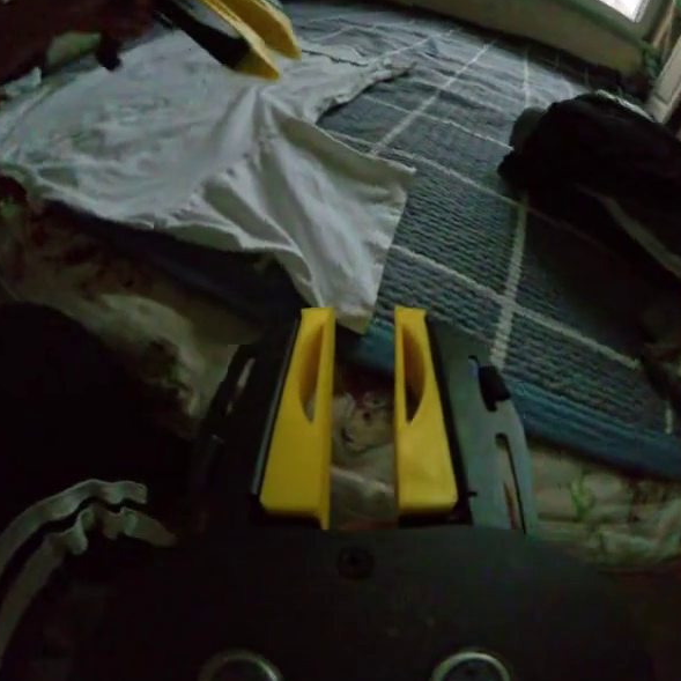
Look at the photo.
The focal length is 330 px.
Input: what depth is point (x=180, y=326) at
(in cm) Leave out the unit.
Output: 23.3
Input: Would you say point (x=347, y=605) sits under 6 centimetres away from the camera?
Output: Yes.
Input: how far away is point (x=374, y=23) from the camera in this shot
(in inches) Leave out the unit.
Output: 34.5
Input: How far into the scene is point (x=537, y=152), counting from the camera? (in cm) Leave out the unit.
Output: 31.6
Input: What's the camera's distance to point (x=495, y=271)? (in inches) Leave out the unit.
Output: 10.6
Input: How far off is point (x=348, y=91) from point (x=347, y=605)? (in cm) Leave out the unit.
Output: 60.1
